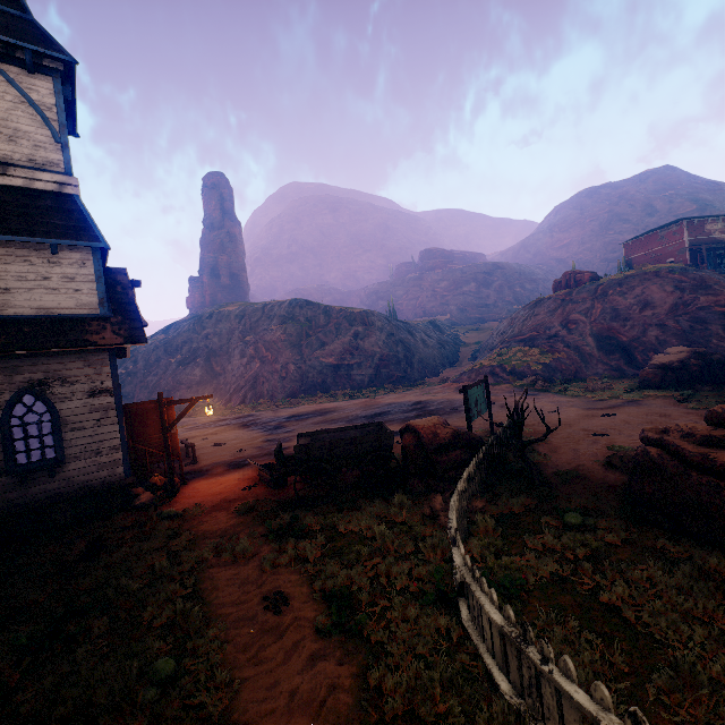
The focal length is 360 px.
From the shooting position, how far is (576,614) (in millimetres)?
4801

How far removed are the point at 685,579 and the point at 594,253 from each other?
277ft

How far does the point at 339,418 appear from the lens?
23.2 metres

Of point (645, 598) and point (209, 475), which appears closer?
point (645, 598)

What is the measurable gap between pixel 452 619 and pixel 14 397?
455 inches

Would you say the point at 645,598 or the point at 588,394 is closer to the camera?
the point at 645,598

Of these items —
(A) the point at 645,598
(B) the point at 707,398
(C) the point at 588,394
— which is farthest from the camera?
(C) the point at 588,394

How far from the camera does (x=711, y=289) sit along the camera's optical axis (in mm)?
26734

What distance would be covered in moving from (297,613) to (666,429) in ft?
25.6

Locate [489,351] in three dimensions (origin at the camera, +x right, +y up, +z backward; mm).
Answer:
(13074, 1104, -37188)

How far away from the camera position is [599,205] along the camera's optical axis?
262 ft

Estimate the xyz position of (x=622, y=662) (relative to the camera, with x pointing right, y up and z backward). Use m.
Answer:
(2.93, -3.37, -4.08)

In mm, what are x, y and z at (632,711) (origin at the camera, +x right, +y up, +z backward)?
(1904, -2463, -2555)

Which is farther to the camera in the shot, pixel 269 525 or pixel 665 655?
pixel 269 525

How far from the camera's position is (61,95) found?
10820mm

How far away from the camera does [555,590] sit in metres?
5.30

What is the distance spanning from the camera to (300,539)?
7762 millimetres

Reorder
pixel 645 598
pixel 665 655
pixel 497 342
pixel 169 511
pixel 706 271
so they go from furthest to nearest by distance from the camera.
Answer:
pixel 497 342, pixel 706 271, pixel 169 511, pixel 645 598, pixel 665 655

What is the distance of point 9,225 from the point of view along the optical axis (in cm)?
959

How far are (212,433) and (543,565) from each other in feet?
71.5

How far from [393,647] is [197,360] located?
161ft

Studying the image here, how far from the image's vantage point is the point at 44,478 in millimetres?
9773

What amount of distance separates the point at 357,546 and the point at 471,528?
2.29 metres
